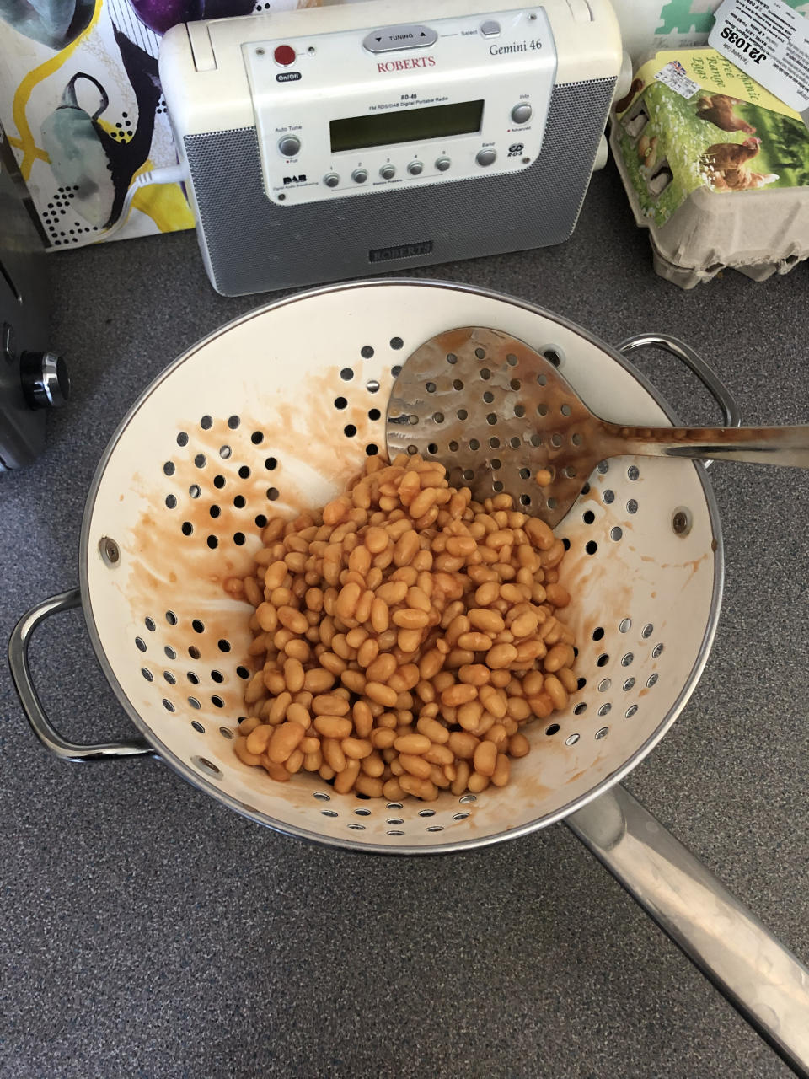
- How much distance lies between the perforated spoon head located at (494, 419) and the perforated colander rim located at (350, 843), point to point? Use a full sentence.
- The distance separating the perforated spoon head located at (494, 419) and the perforated colander rim located at (350, 843) is roughly 21.3 centimeters.
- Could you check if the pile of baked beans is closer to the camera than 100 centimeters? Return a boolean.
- true
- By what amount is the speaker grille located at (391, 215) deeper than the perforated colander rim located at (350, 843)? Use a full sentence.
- The speaker grille located at (391, 215) is farther from the camera than the perforated colander rim located at (350, 843) by 18.3 centimeters.
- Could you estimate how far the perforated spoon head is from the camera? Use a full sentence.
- The camera sees the perforated spoon head at a depth of 50.2 centimeters.
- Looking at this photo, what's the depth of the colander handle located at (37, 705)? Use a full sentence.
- The colander handle located at (37, 705) sits 40.2 centimeters from the camera.
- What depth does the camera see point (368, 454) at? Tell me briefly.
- Point (368, 454) sits 52.5 centimeters from the camera.
